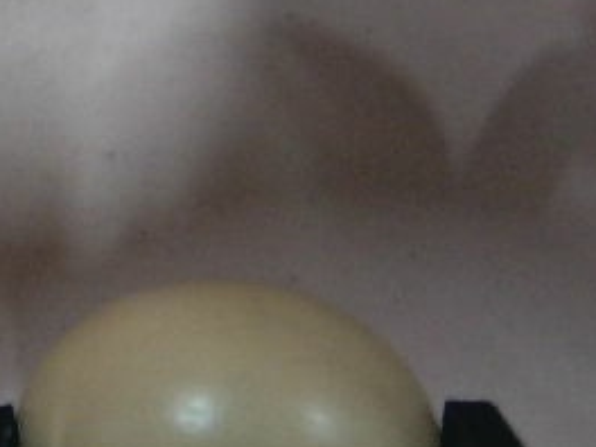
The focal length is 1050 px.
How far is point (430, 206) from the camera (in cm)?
15.6
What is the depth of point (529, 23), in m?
0.127
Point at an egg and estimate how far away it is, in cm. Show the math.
Pixel: (226, 436)
Edges: (23, 443), (436, 443)
Size in pixels = 436 − 23 = 413 px
Real size ≈ 5.4 cm
Distance = focal length × real size ÷ size in pixels = 1050 × 5.4 ÷ 413 = 13.7 cm
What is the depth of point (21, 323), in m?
0.162
